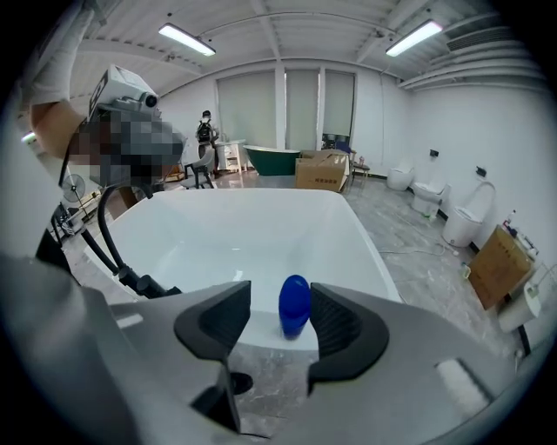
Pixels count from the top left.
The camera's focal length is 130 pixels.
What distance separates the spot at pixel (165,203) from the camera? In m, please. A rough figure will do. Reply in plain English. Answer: The camera sees the spot at pixel (165,203) at a depth of 0.9 meters.
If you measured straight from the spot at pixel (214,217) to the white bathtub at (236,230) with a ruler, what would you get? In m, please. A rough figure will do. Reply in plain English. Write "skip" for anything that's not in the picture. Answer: The spot at pixel (214,217) and the white bathtub at (236,230) sit about 0.2 meters from each other.
